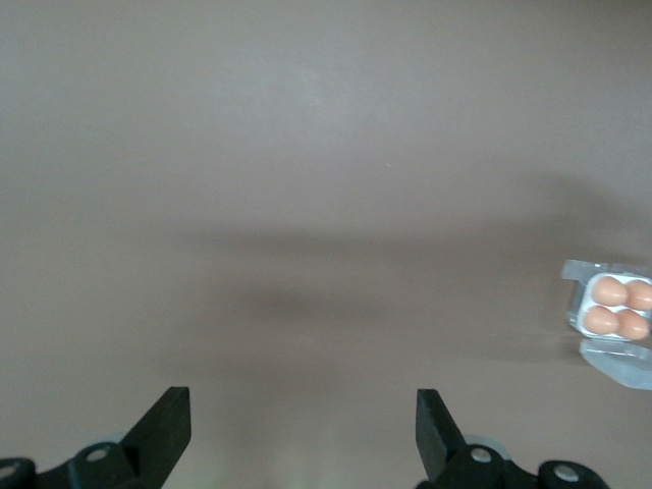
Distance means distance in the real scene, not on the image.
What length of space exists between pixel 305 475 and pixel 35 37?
0.731 m

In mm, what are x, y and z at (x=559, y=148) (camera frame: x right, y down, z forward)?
(321, -140, 546)

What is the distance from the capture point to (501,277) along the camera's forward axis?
1.918ft

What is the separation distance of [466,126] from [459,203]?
10.4 centimetres

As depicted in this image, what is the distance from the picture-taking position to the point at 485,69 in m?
0.518

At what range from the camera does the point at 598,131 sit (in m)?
0.543

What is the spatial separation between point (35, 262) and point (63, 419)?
9.85 inches

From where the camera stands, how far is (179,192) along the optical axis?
53.6 cm

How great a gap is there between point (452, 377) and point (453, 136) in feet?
1.198

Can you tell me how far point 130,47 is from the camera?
493mm

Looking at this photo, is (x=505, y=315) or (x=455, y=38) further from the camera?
(x=505, y=315)

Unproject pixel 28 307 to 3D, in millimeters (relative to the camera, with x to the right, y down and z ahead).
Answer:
(-432, 83, 561)

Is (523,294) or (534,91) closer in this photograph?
(534,91)

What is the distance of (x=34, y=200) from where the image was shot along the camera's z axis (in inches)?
20.83

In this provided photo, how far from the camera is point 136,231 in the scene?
0.545 m

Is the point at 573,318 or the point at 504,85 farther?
the point at 573,318

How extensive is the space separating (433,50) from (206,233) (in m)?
0.390

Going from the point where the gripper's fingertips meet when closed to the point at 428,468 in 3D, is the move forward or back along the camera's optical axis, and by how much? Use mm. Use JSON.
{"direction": "back", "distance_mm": 28}

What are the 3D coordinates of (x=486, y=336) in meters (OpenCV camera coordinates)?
(0.242, 0.135, 0.605)

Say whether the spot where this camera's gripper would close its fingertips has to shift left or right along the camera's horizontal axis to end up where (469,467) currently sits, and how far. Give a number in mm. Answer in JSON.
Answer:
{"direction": "right", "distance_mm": 46}

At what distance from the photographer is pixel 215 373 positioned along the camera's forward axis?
23.52 inches

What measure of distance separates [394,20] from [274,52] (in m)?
0.159

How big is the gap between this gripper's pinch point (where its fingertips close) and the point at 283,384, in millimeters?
470

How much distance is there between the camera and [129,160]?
52.3cm

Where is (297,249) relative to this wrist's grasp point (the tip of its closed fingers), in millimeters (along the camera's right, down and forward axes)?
(-34, -62, 396)
